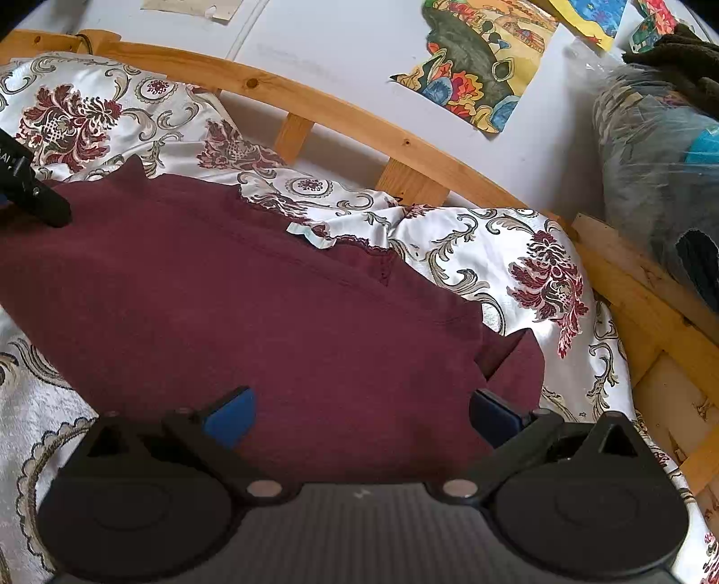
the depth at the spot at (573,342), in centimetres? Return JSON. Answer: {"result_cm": 35.3}
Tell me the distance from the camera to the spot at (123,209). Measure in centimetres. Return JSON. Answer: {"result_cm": 23.0}
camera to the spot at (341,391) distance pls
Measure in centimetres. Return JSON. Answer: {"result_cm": 20.3}
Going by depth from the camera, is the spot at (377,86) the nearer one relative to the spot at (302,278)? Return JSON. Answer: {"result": false}
